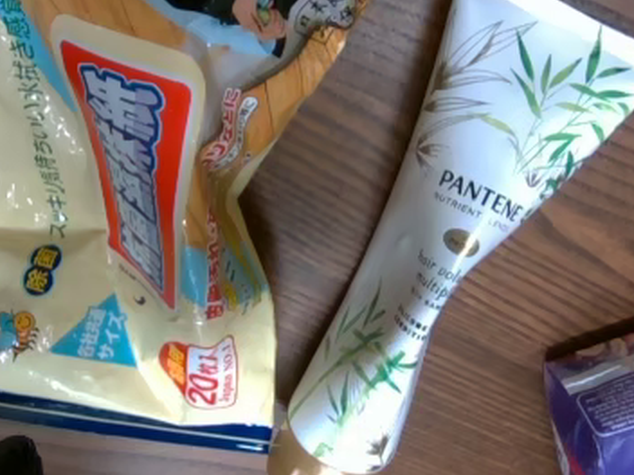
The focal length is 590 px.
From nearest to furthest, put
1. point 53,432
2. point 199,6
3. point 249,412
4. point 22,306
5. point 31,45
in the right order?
point 199,6
point 31,45
point 22,306
point 249,412
point 53,432

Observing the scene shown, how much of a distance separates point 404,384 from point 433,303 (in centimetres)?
3.4

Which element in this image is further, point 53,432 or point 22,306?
point 53,432

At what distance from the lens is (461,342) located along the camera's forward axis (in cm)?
26.4

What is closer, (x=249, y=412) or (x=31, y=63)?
(x=31, y=63)

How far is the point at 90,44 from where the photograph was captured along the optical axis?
0.529 ft

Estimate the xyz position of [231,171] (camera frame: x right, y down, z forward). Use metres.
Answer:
(-0.028, -0.022, 0.199)

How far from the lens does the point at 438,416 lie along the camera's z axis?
27.9 centimetres

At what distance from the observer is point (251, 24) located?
0.164 m

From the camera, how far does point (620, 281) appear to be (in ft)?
0.836

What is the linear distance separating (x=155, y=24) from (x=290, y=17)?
38mm

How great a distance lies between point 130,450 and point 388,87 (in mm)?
205

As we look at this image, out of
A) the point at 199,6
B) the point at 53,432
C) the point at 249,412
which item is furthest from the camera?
the point at 53,432

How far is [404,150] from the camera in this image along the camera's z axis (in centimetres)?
23.0

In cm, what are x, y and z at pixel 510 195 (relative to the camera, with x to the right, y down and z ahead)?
(6.3, -1.4, 18.8)

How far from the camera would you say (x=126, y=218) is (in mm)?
206

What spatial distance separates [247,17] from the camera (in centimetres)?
16.3

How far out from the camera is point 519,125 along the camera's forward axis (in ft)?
0.612

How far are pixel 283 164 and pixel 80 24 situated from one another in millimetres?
91

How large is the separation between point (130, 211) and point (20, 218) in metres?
0.053

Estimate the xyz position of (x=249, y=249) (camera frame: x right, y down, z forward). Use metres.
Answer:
(-0.026, 0.005, 0.230)

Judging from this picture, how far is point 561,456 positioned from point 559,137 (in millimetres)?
162

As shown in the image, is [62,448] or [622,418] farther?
[62,448]
